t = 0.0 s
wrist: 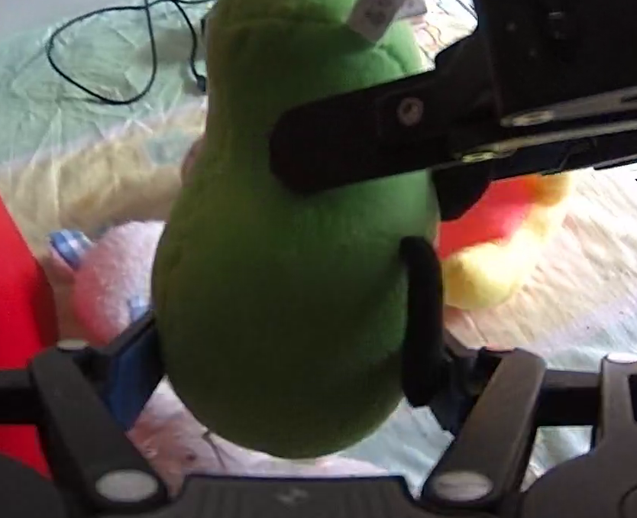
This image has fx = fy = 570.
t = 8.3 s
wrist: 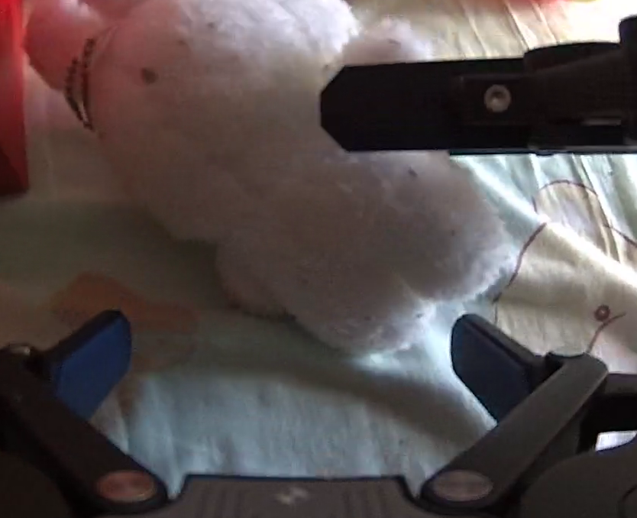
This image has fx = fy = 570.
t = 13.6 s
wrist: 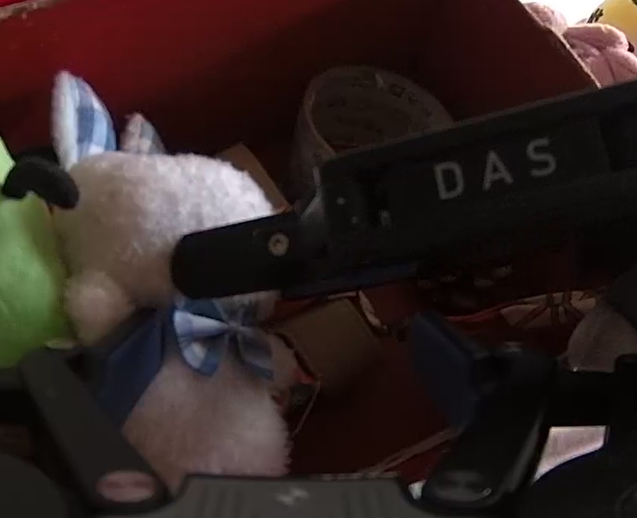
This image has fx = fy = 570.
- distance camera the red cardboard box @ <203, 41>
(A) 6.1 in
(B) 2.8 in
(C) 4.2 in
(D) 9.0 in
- D
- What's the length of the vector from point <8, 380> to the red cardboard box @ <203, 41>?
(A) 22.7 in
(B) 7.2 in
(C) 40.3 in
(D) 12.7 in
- B
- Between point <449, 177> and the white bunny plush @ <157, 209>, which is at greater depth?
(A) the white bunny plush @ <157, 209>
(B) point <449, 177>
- A
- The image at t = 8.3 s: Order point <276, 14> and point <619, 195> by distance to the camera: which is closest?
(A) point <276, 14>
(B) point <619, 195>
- A
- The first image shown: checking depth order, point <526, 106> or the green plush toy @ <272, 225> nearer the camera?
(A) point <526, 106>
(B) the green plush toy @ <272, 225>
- A
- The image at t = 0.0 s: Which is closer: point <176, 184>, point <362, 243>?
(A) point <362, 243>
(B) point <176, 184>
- A
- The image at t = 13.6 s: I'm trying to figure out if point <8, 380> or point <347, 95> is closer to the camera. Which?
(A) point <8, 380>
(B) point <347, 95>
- A
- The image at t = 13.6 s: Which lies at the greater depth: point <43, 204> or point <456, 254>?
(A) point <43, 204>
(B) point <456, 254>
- A
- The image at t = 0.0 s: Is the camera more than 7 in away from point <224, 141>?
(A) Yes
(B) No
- B
